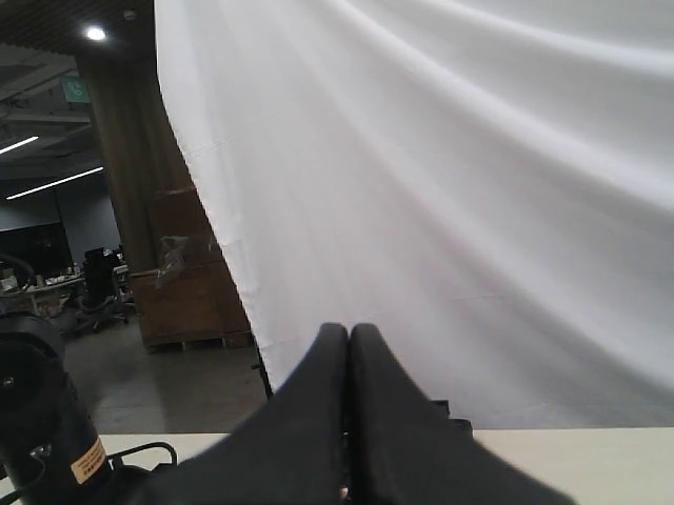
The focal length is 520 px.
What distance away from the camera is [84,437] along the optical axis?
1.278 feet

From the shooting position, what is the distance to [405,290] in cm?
81.4

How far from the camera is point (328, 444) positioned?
0.068 metres

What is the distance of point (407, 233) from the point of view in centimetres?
79.4

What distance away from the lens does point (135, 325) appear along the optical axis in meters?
4.227

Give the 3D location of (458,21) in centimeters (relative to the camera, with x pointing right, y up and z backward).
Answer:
(16.4, 28.1, -69.9)

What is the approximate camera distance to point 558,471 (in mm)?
466

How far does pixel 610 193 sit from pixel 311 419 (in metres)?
0.661

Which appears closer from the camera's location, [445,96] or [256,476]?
[256,476]

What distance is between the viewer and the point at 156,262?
3.803 m

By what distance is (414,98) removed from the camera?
744mm

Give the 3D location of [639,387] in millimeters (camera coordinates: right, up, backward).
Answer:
(391, -201, -674)

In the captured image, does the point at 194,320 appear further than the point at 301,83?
Yes

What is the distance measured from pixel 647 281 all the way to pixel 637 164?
0.476 feet

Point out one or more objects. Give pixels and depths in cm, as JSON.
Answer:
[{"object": "wooden crate", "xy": [195, 301], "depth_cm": 327.4}, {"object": "white drape", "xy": [441, 188], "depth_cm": 75.0}, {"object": "black machine housing", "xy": [37, 410], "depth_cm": 35.6}, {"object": "pale tabletop", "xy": [591, 463], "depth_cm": 46.4}]

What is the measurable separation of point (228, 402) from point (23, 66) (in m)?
2.782

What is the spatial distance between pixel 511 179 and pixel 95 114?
359.2 centimetres
